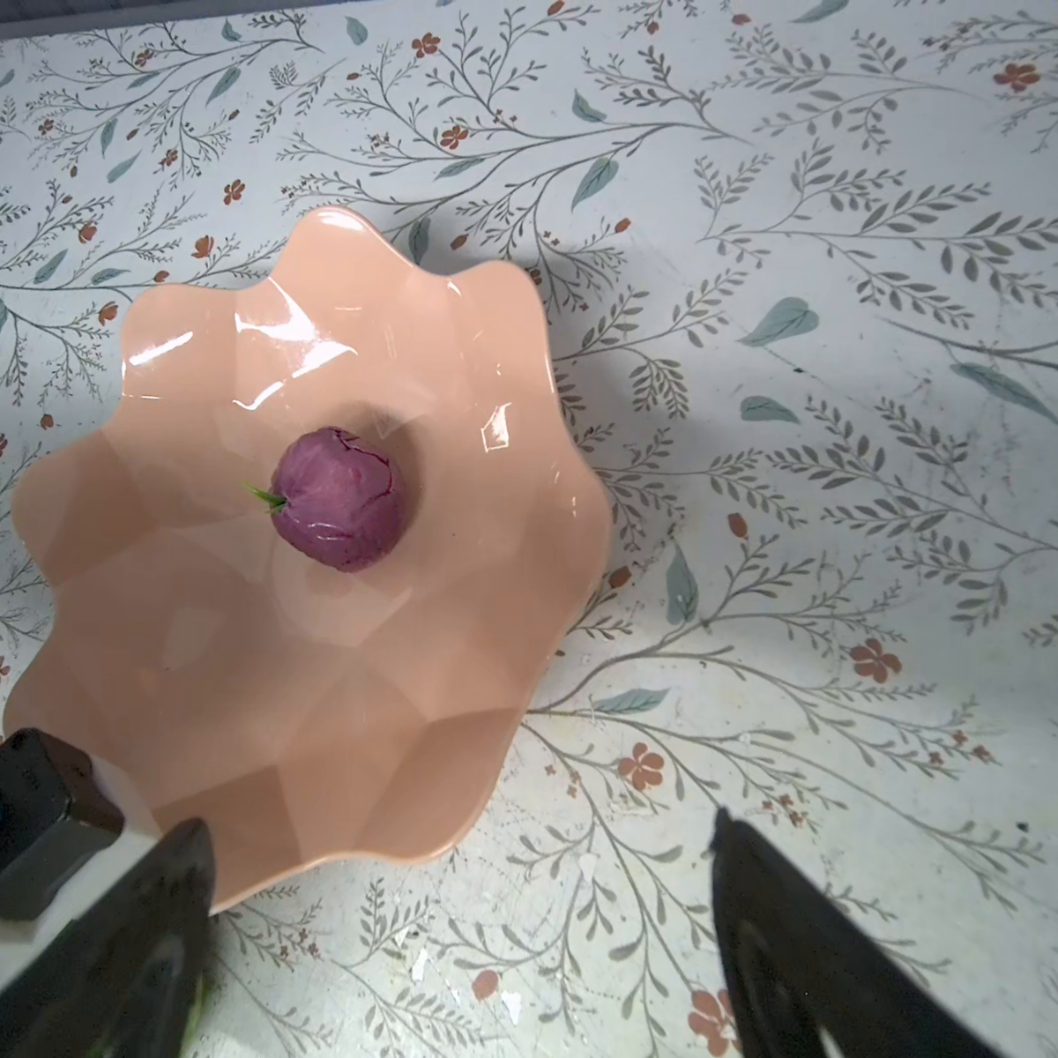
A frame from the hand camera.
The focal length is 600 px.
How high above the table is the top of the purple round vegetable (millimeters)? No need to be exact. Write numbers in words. Fifty-eight millimetres.
